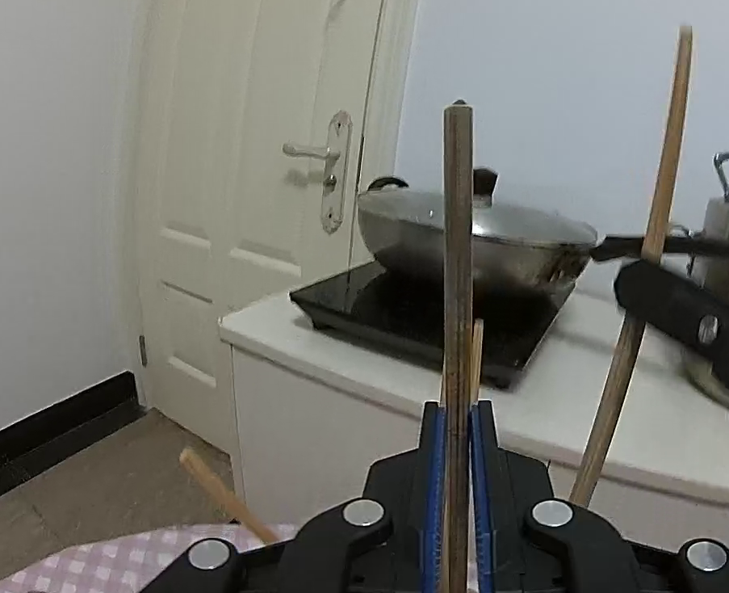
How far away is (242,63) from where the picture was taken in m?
1.11

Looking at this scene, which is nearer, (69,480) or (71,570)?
(71,570)

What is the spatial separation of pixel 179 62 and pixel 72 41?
37.9cm

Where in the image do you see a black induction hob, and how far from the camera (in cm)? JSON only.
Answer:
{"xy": [422, 318], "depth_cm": 55.3}

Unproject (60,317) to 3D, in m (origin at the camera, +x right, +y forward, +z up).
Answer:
(-0.996, 1.400, -0.069)

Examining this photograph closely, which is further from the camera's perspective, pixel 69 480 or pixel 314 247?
pixel 69 480

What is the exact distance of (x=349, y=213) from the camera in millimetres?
1033

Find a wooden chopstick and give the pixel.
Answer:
[458, 246]

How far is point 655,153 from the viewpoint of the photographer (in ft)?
2.30

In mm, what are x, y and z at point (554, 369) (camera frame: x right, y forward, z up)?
(215, 539, -85)

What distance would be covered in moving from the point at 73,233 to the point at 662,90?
1.58m

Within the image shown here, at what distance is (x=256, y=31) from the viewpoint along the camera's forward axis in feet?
3.50

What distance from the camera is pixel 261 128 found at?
1117 mm

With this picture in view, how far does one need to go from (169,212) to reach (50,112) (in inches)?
19.82

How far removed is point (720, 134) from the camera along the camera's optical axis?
2.074 feet

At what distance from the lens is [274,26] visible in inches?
40.80

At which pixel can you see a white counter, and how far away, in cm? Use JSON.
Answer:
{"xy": [582, 405], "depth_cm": 46.4}

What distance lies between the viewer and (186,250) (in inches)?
53.65

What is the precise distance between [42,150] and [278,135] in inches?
30.51

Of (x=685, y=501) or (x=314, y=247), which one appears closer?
(x=685, y=501)
